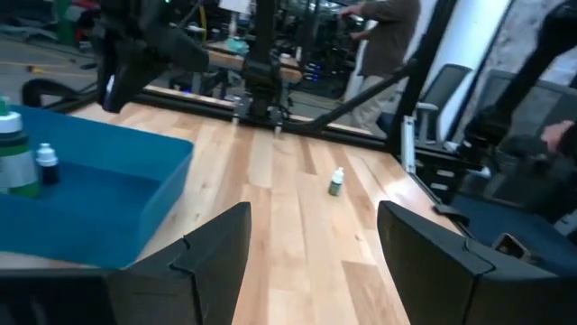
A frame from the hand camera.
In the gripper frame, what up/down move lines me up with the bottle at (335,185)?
down 14.6 centimeters

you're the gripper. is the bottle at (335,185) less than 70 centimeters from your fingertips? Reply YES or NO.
YES

